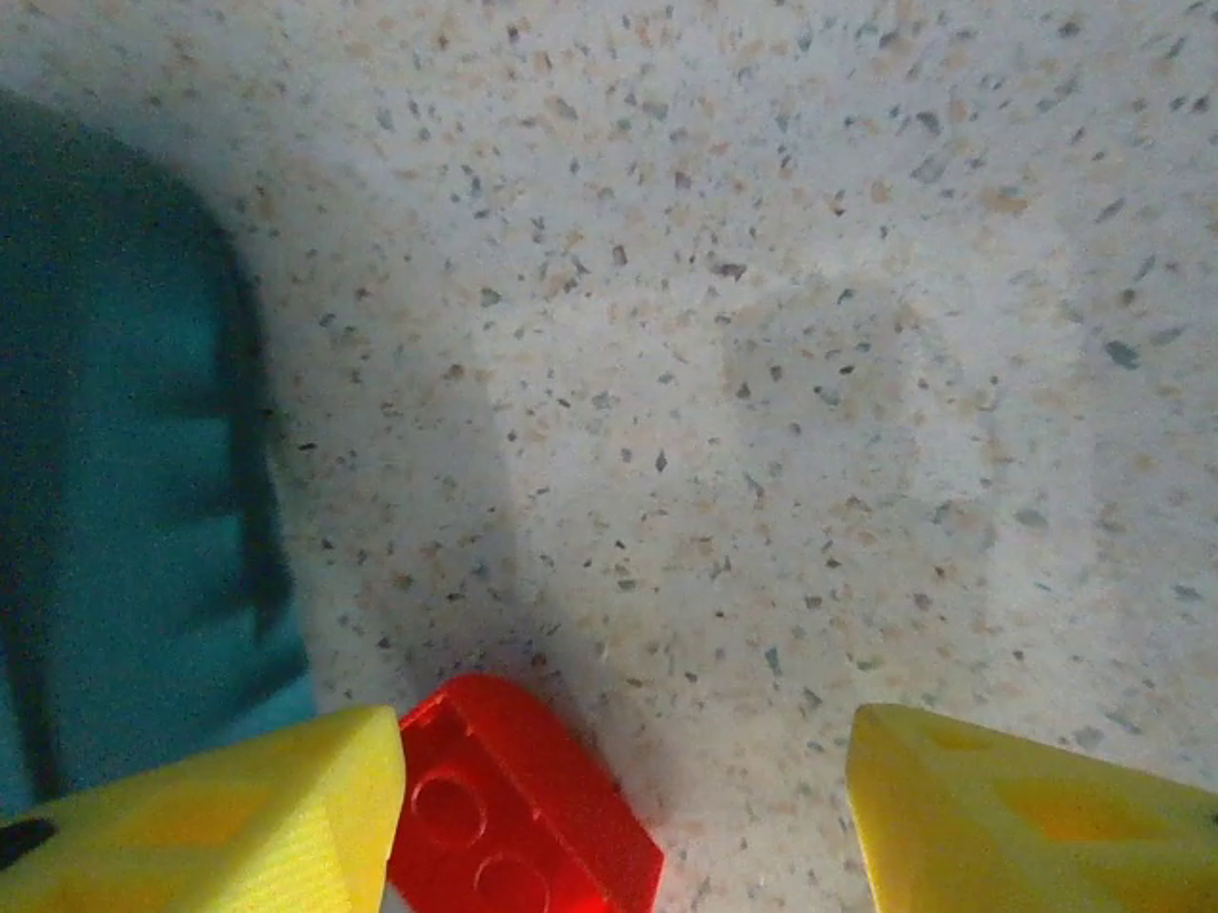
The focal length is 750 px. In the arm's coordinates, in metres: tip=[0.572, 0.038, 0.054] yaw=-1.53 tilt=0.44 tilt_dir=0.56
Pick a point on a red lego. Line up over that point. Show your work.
Red lego: pixel (524, 807)
Going straight down, the gripper lands at: (668, 650)
Gap right in the image ≈ -0.020 m
Gap up in the image ≈ -0.020 m
Image right, in the arm's axes = (cos(yaw), sin(yaw)) = (cos(-1.53), sin(-1.53)) = (0.041, -0.999)
Image up, in the arm's axes = (-sin(yaw), cos(yaw)) = (0.999, 0.041)
Move = gap right × image right + gap up × image up = -0.020 × (0.041, -0.999) + (-0.020) × (0.999, 0.041) = (-0.021, 0.019) m
Target = tip + move = (0.572, 0.038) + (-0.021, 0.019) = (0.551, 0.057) m
Length of the move = √((-0.021)² + 0.019²) = 0.028 m
Lined up to begin with (within 0.02 m)? 0.028 ≥ 0.02, so no
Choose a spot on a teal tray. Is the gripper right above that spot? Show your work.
Teal tray: pixel (115, 535)
Going straight down, the gripper lands at: (668, 650)
Gap right in the image ≈ -0.063 m
Gap up in the image ≈ 0.026 m
Image right, in the arm's axes = (cos(yaw), sin(yaw)) = (cos(-1.53), sin(-1.53)) = (0.041, -0.999)
Image up, in the arm's axes = (-sin(yaw), cos(yaw)) = (0.999, 0.041)
Move = gap right × image right + gap up × image up = -0.063 × (0.041, -0.999) + 0.026 × (0.999, 0.041) = (0.023, 0.064) m
Target = tip + move = (0.572, 0.038) + (0.023, 0.064) = (0.595, 0.102) m
Length of the move = √(0.023² + 0.064²) = 0.068 m
Lined up (within 0.02 m)? 0.068 ≥ 0.02, so no
